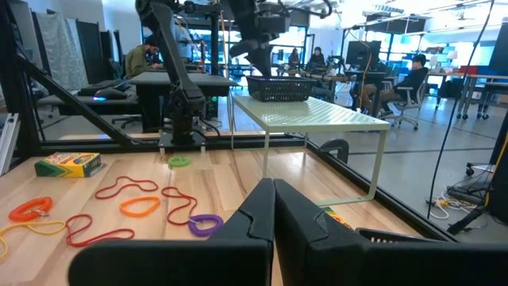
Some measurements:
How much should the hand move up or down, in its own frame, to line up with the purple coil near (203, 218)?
Down by 20.0 cm

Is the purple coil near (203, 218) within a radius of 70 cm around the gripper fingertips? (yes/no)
Yes

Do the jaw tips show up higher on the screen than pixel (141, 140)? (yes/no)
No

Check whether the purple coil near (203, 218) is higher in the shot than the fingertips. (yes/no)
No

